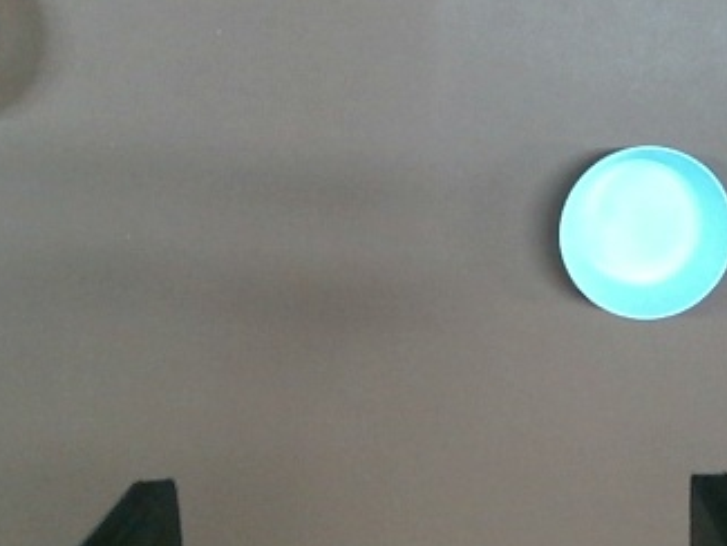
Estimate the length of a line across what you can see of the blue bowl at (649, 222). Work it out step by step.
True size ≈ 12.2 cm
Edge pixels: (647, 146), (647, 318)
Size in pixels = 318 - 146 = 172 px
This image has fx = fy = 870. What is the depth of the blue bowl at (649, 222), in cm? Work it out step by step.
Depth = focal length * true size / size in pixels = 870 * 12.2 / 172 = 61.7 cm
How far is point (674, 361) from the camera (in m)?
0.642
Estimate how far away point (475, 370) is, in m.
0.645
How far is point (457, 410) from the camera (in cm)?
64.8
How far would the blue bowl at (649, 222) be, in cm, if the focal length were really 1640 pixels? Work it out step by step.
Depth = focal length * true size / size in pixels = 1640 * 12.2 / 172 = 116.3 cm
